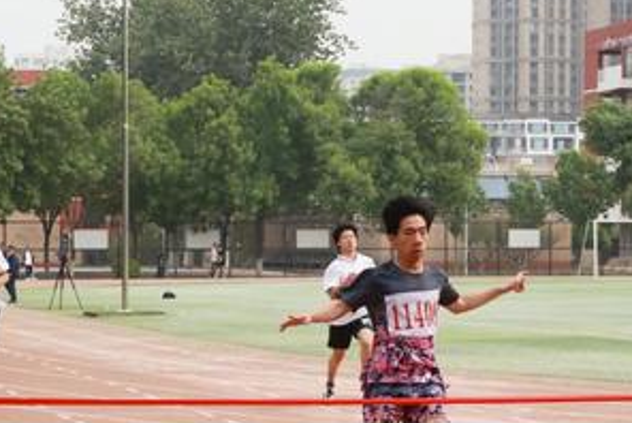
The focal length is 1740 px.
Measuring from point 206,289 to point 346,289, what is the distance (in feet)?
171

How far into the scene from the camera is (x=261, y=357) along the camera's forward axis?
1006 inches

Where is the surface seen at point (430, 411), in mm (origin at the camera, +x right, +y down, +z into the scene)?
(609, 1064, 9257)

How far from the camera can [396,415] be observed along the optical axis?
9.39 m

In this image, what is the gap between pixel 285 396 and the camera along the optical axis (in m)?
18.6

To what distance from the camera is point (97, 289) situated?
59.4 metres

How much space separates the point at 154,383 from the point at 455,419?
5612mm

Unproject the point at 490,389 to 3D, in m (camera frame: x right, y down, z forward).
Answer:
(1.93, 1.98, 19.33)

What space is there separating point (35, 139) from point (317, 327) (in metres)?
46.2

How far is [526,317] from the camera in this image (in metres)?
37.6

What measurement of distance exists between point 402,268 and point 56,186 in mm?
70000

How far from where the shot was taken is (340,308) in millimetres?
9388

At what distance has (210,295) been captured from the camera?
177ft

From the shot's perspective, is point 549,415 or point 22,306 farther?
point 22,306

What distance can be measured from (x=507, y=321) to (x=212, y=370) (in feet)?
44.7

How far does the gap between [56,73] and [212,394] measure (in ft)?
203

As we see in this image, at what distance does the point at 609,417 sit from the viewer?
16.7 metres

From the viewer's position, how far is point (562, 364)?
23.8 m

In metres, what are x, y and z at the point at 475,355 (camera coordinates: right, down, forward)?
(2.33, 2.11, 25.48)
